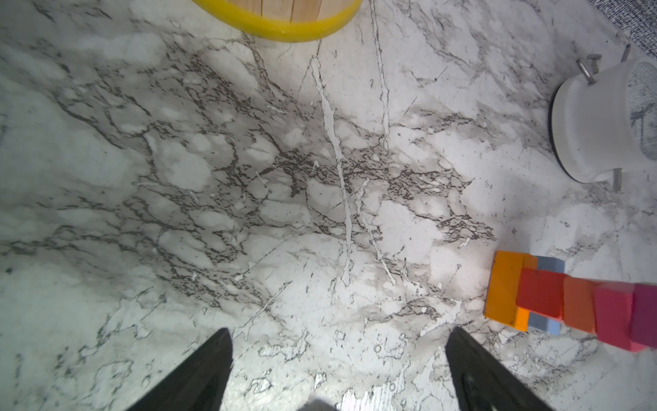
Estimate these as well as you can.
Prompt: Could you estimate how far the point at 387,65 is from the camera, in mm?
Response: 189 millimeters

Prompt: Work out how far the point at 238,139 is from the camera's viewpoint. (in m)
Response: 0.148 meters

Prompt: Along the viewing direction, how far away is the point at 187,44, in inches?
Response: 5.6 inches

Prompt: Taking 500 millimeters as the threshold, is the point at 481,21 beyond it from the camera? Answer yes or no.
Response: No

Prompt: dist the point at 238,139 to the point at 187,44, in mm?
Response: 60 millimeters

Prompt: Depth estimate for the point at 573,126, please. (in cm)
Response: 23.6 centimeters

